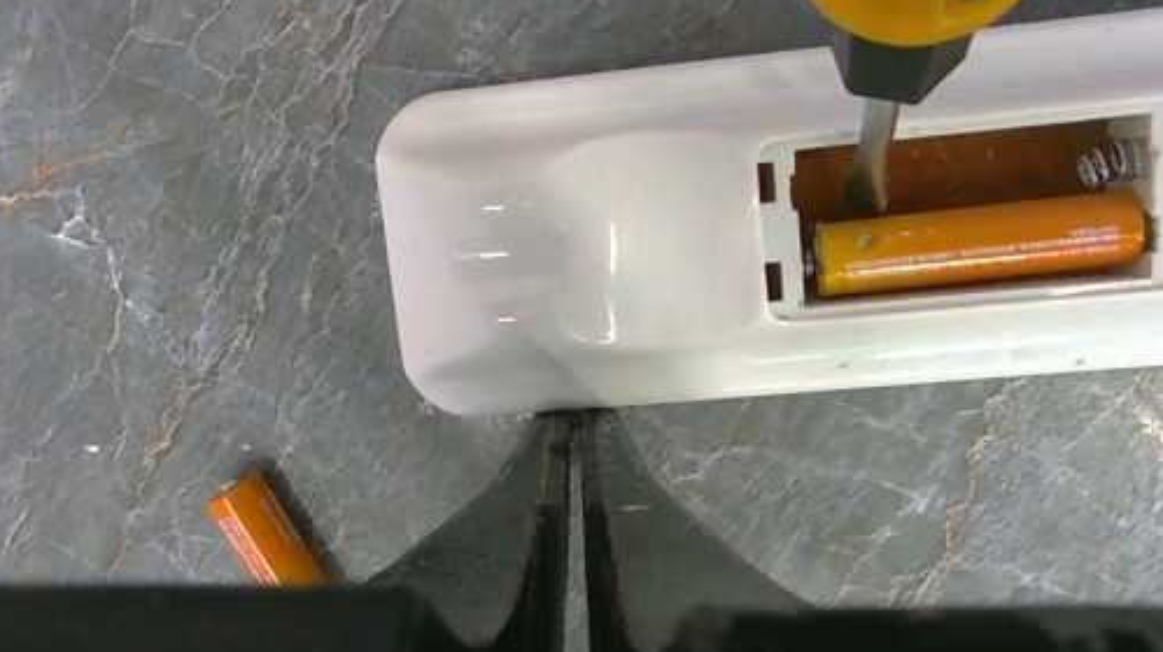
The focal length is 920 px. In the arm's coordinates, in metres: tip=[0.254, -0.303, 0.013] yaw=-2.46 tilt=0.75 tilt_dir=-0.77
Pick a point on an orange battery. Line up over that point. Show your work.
Orange battery: pixel (1098, 229)
Spot straight below the gripper: (575, 428)
Gap right in the image ≈ 0.071 m
Gap up in the image ≈ 0.034 m
Image right, in the arm's axes = (cos(yaw), sin(yaw)) = (cos(-2.46), sin(-2.46)) = (-0.777, -0.630)
Image up, in the arm's axes = (-sin(yaw), cos(yaw)) = (0.630, -0.777)
Move = gap right · image right + gap up · image up = 0.071 · (-0.777, -0.630) + 0.034 · (0.630, -0.777) = (-0.034, -0.071) m
Goal = tip + move = (0.254, -0.303) + (-0.034, -0.071) = (0.220, -0.374) m
Distance to move = √((-0.034)² + (-0.071)²) = 0.079 m
Already lined up (within 0.02 m)? 0.079 ≥ 0.02, so no
